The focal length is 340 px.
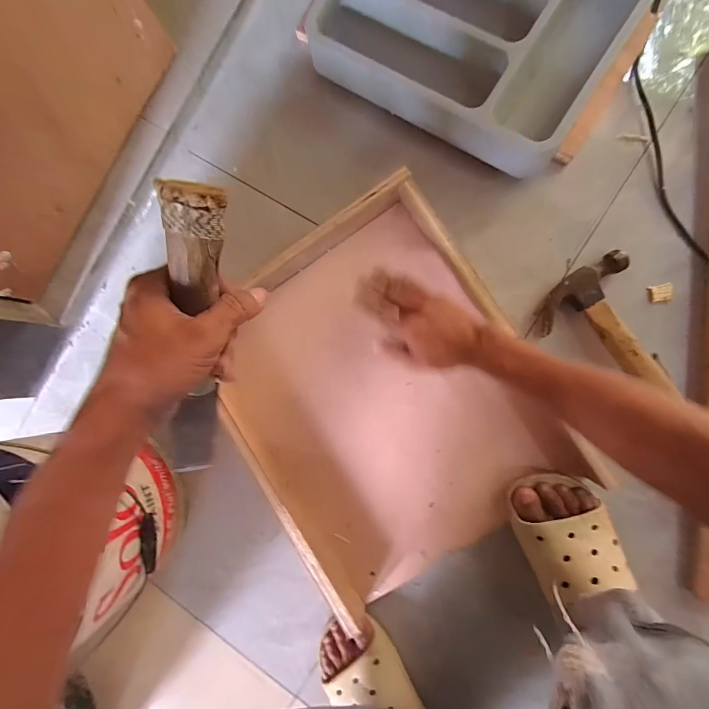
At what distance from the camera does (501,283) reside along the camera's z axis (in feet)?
1.522

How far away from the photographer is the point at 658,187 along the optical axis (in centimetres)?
44.3

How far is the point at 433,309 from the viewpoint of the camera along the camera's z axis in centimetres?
37.2

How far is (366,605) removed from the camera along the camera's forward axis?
0.467 metres

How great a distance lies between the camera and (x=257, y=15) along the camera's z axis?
1.610 ft

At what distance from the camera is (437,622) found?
0.526m

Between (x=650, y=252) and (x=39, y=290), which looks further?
(x=39, y=290)

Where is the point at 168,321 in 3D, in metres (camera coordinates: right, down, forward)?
(-0.114, -0.020, 0.212)

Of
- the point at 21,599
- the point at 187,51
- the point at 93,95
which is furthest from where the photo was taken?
the point at 187,51

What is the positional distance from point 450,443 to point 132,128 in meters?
0.640

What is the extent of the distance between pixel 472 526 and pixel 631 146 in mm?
543

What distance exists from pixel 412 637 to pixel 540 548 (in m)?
0.256

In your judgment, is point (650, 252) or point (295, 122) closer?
point (650, 252)

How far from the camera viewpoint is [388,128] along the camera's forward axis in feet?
1.604

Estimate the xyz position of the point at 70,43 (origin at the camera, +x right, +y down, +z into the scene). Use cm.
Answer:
(-32.2, -35.3, 39.1)

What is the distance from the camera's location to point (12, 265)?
46.6 centimetres

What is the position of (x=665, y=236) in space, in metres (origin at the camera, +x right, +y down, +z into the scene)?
(0.401, -0.153, 0.444)

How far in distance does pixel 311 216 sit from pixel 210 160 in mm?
178

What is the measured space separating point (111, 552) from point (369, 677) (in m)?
0.350

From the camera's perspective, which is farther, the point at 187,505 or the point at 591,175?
the point at 187,505

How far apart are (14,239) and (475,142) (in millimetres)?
619

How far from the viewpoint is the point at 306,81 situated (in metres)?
0.508

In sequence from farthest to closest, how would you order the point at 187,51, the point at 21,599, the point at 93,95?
the point at 187,51, the point at 93,95, the point at 21,599
